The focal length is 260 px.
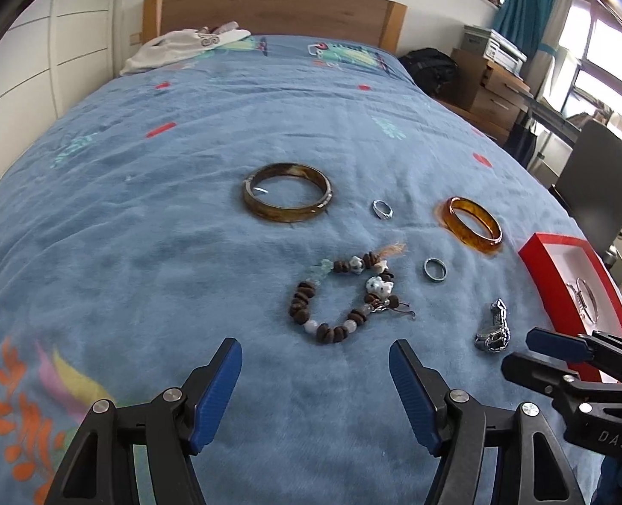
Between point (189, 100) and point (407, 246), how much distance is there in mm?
441

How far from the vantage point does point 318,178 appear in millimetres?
233

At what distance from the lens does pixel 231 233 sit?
0.18 metres

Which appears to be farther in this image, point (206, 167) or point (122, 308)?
point (206, 167)

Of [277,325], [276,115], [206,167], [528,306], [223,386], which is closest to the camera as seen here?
[223,386]

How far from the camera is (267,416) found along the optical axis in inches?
4.42

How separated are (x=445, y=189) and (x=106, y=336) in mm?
349

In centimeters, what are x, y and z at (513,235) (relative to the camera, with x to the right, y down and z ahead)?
(23.8, -2.5, 24.3)

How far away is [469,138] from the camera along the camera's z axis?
0.50 meters

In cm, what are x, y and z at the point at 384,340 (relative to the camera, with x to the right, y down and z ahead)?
(4.4, 5.3, 14.8)

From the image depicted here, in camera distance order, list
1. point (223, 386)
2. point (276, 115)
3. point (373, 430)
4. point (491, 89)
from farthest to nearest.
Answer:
point (491, 89)
point (276, 115)
point (373, 430)
point (223, 386)

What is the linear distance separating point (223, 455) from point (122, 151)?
336 millimetres

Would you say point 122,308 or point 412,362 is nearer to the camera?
point 412,362

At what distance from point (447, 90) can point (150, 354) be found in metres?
2.07

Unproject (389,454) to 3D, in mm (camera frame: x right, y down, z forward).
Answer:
(42, 106, 104)

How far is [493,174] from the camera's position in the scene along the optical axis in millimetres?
368

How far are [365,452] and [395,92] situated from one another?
855mm

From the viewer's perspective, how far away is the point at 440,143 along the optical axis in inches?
16.00

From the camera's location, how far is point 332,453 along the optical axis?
0.339 feet

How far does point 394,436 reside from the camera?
0.365 feet

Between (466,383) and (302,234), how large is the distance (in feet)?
0.51

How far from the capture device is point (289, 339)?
14.1 centimetres

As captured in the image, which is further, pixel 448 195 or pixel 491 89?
pixel 491 89
